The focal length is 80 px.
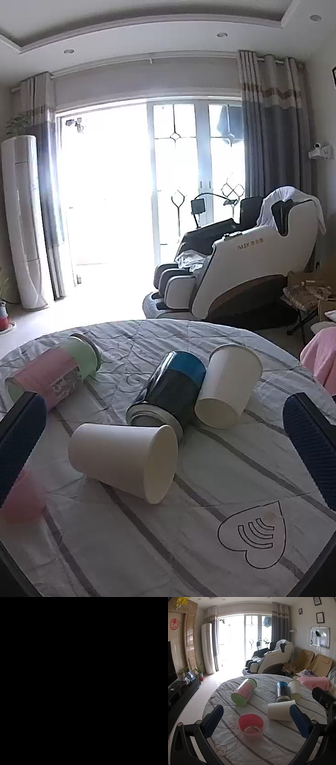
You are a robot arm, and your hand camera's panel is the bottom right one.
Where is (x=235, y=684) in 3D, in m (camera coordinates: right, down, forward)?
(-0.091, 0.019, 0.447)

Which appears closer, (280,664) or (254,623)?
(280,664)

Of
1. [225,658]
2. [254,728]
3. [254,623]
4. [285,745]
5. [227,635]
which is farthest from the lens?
[225,658]

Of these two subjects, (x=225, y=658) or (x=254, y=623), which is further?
(x=225, y=658)

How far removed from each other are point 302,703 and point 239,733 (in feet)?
0.92

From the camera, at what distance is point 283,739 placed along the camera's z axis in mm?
168

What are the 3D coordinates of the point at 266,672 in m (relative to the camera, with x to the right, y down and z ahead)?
(0.329, -0.193, 1.870)

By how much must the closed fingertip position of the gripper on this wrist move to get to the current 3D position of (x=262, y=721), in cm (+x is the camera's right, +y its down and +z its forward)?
(1.8, 6.4, 4.6)

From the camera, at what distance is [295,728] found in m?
0.20

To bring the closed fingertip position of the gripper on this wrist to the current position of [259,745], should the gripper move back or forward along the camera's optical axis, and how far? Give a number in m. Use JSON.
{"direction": "forward", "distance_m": 0.033}

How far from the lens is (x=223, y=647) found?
2.86 m

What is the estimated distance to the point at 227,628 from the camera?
249.7cm

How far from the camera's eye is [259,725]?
0.20 meters

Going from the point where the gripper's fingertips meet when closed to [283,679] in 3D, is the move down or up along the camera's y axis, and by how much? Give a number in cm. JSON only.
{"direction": "up", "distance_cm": 4.4}

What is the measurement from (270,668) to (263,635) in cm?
151.8

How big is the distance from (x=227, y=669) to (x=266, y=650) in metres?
1.51

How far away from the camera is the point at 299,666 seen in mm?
1725

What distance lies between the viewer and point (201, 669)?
2.17m

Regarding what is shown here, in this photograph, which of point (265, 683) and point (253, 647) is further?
point (253, 647)

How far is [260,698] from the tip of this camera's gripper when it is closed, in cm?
22.1

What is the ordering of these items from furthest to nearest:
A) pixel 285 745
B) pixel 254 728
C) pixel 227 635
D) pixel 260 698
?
pixel 227 635, pixel 260 698, pixel 254 728, pixel 285 745

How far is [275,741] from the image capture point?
0.17 m

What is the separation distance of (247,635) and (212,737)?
2972mm

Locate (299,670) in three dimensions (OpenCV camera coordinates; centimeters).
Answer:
(97.5, -21.6, 142.5)

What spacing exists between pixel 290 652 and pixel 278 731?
2180 mm

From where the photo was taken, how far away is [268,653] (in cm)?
166.1

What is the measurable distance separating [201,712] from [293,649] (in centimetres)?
256.8
